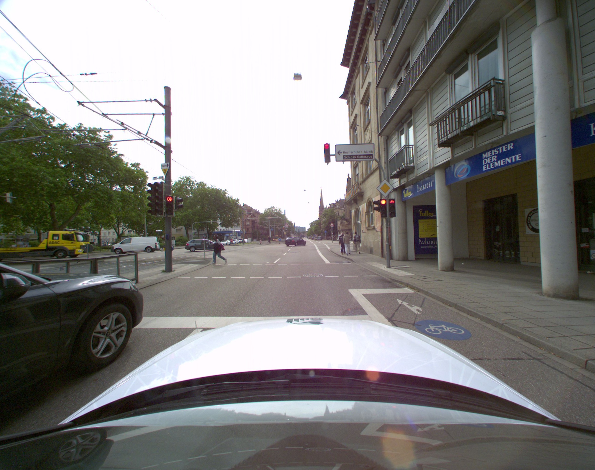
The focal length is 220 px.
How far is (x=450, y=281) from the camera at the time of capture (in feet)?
20.9

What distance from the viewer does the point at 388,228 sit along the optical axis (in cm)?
1268

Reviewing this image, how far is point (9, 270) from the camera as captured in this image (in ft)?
6.11

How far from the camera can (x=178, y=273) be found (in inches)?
352

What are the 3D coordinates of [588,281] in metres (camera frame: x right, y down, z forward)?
(7.53, 1.24, 5.83)

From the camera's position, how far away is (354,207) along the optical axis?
2096 centimetres

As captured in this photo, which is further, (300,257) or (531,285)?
(300,257)

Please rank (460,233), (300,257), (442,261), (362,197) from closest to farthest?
1. (442,261)
2. (460,233)
3. (300,257)
4. (362,197)

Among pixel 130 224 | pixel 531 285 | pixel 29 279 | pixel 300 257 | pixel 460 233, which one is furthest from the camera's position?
pixel 130 224

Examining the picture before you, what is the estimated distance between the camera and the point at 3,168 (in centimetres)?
2143

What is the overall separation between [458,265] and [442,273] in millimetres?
2204

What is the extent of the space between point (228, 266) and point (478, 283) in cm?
1002

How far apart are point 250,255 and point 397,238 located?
11.6m

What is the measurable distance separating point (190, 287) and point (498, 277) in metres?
9.27

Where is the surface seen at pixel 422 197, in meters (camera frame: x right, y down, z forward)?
(6.64, -1.96, 12.21)

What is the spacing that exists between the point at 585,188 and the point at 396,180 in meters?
6.84

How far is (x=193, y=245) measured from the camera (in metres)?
25.4

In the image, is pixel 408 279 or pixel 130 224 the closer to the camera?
pixel 408 279

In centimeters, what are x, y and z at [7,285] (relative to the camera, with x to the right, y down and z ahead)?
(-228, 40, 173)

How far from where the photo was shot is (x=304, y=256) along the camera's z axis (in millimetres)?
17391

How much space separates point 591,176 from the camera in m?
6.88

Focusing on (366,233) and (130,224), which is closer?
(366,233)

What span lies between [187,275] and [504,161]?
10.9m
